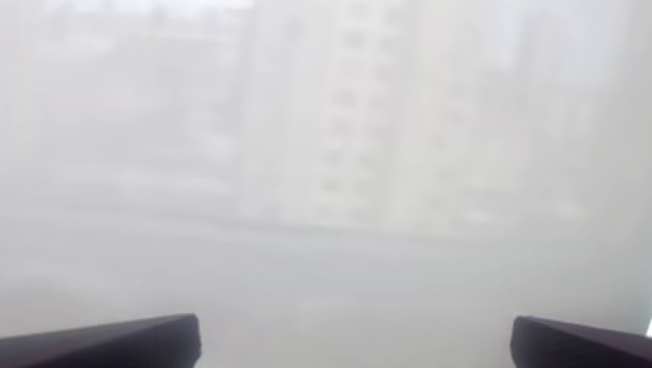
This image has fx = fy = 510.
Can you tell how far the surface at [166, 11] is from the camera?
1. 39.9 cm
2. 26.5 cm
1
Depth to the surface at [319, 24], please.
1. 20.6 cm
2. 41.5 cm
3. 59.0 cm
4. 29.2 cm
2
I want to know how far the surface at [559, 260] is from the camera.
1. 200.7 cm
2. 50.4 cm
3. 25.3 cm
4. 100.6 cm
2
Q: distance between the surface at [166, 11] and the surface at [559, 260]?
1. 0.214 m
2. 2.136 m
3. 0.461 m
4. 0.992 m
3
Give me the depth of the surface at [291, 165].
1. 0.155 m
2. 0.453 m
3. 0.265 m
2
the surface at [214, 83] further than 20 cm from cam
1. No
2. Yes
2
